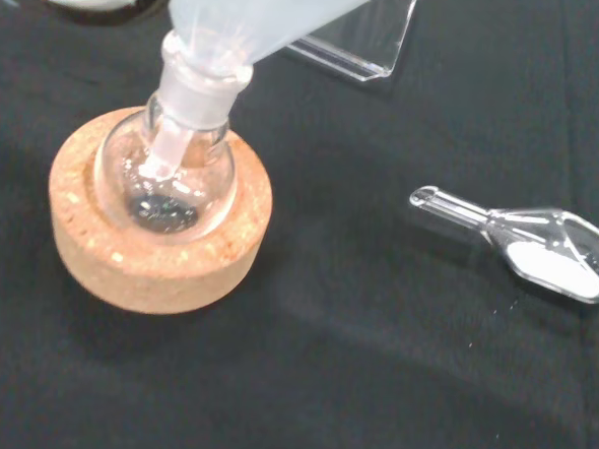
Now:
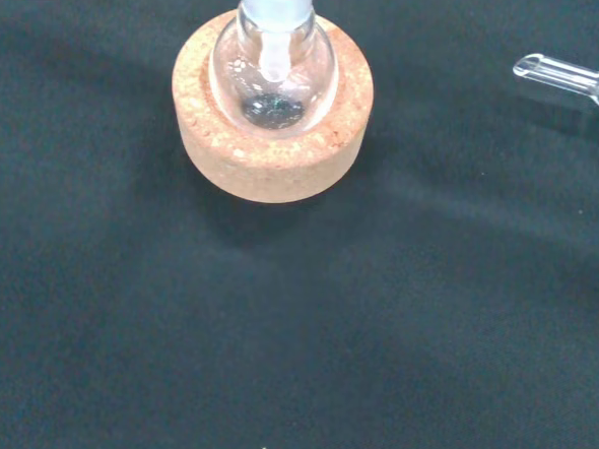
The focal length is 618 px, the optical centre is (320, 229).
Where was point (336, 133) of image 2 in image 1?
[229, 245]
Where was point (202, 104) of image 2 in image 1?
[82, 200]
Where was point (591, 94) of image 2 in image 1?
[481, 230]
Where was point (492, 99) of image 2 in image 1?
[389, 224]
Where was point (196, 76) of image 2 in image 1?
[79, 170]
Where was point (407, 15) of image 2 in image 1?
[311, 135]
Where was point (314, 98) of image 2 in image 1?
[209, 205]
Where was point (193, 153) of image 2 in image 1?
[65, 253]
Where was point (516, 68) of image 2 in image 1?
[412, 197]
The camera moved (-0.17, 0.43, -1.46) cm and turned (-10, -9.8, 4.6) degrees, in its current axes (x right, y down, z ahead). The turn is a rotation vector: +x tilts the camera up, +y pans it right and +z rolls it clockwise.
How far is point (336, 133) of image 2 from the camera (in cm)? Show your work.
Same point in image 1: (229, 245)
Lens distortion: small
Corrected for the turn = (229, 245) rotated by (10, 9.8, -4.6) degrees = (332, 140)
Shift in y = 140 - 133 = 7 px, too small to triangulate
Depth by eye ≈ 23.6 cm
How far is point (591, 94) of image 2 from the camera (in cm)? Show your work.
Same point in image 1: (481, 230)
Lens distortion: small
Corrected for the turn = (481, 230) rotated by (10, 9.8, -4.6) degrees = (600, 99)
Shift in x = 600 - 591 = 9 px, too small to triangulate
Depth by eye ≈ 28.3 cm
